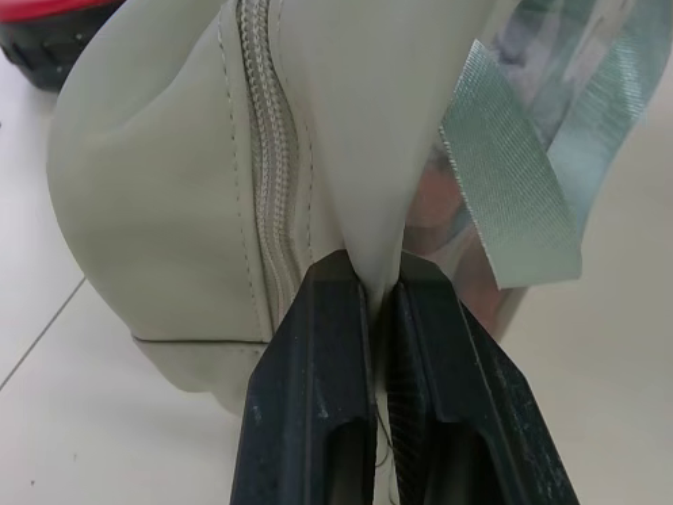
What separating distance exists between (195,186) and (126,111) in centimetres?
2.3

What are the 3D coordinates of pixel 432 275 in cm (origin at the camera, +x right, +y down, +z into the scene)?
(1.4, 0.3, 7.9)

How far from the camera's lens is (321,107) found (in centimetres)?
8.8

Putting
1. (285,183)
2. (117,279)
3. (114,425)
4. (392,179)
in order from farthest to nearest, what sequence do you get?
(114,425) → (117,279) → (285,183) → (392,179)

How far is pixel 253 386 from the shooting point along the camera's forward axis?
0.07 m

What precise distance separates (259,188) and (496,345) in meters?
0.06

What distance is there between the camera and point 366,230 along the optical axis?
8.2 centimetres

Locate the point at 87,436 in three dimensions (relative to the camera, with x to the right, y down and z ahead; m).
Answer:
(-0.100, 0.074, 0.213)

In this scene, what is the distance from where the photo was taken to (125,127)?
110mm

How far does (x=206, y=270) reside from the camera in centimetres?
12.1

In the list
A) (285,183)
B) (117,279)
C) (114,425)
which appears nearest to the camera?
(285,183)

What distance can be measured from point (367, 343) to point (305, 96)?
0.152 feet

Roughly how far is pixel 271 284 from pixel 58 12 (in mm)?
238

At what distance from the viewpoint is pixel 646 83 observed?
0.608 ft

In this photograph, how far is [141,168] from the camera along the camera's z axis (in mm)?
111

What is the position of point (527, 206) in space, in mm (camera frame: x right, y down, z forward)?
(39, -10, 111)

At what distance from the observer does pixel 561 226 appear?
0.12 metres

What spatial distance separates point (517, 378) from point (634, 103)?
0.16m

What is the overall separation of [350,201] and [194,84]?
0.04 m

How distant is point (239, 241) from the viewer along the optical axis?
114 mm

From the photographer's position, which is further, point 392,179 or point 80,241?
point 80,241

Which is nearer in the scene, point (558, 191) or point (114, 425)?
point (558, 191)
